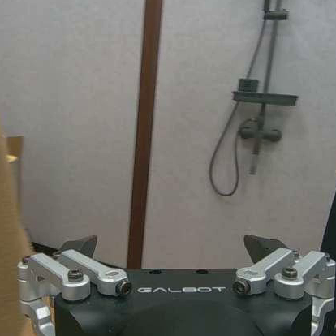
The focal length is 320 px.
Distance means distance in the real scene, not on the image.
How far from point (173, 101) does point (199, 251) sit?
2.639 ft

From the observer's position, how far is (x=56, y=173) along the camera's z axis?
1.972 metres

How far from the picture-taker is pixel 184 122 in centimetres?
165.2

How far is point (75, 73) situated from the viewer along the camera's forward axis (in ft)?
6.038

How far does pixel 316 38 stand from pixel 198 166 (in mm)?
795

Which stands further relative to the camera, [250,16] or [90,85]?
[90,85]

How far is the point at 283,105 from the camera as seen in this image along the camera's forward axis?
1426mm

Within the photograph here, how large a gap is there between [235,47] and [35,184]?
1.459 meters

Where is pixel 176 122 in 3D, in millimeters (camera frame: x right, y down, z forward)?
(42, -237, 1663)

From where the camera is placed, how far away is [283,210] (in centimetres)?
157.9

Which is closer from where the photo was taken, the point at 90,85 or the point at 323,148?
the point at 323,148

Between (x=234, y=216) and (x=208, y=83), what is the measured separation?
26.72 inches

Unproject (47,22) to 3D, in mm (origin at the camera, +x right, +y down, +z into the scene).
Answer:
(-717, -867, 1862)

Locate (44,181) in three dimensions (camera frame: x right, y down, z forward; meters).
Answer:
(-0.792, 0.086, 2.012)

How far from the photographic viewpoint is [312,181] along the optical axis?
152.6 cm

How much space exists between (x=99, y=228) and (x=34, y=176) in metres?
0.568

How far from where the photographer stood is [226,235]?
1.676 m

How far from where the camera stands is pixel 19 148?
6.636 ft

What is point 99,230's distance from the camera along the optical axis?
1.879 m

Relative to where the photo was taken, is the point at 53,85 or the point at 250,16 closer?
the point at 250,16

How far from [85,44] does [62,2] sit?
292mm
